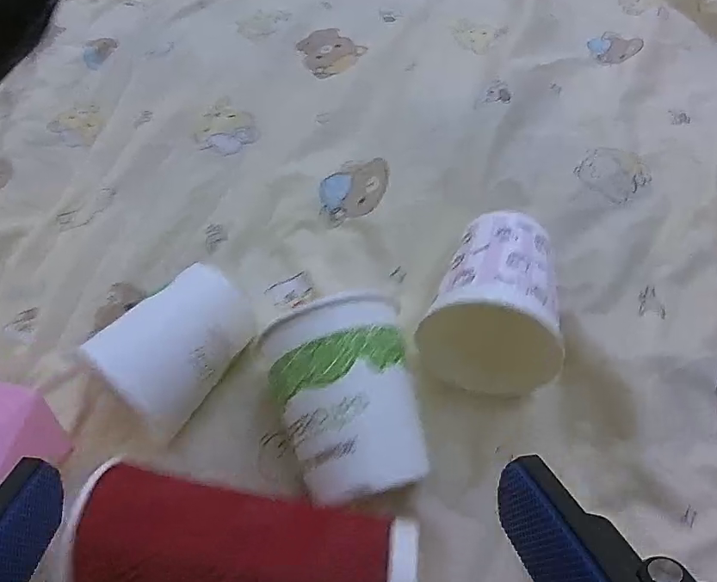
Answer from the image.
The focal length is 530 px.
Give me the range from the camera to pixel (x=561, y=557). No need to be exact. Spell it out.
Eight centimetres
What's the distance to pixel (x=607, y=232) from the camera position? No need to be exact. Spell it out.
Twenty-nine centimetres
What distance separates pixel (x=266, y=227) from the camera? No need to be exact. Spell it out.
Thirty-four centimetres
